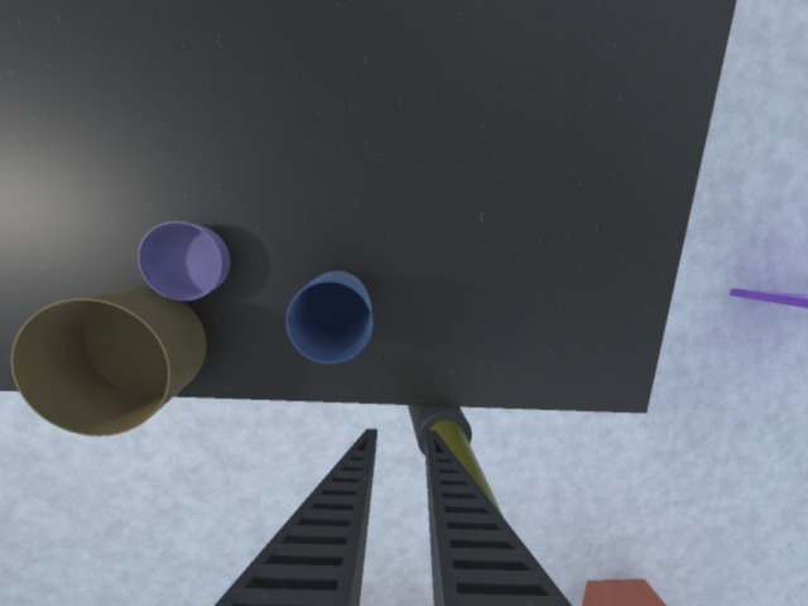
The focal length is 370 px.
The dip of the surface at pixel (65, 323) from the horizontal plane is 89 degrees.
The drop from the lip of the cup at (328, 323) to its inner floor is 14.3 centimeters.
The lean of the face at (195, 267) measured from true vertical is 90 degrees.
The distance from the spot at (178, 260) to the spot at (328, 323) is 22.3 centimeters.
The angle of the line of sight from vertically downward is 12 degrees.
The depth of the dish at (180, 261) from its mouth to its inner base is 3.6 centimeters.
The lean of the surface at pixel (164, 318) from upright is 1 degree.
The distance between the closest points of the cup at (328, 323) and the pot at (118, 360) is 14.9 centimeters.
